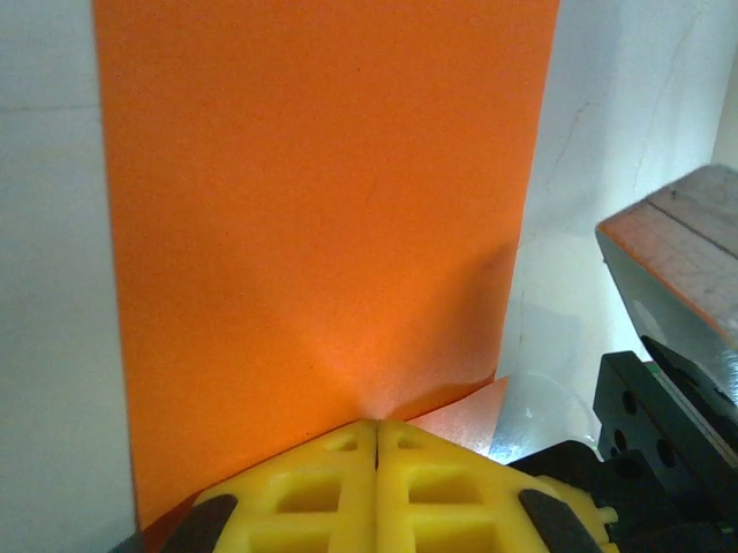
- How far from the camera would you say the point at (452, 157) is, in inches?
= 3.9
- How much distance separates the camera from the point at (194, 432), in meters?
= 0.064
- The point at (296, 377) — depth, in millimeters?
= 77
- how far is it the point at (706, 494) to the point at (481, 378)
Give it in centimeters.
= 5.8
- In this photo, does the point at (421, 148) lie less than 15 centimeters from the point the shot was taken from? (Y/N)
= Y.
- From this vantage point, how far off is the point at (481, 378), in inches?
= 5.3
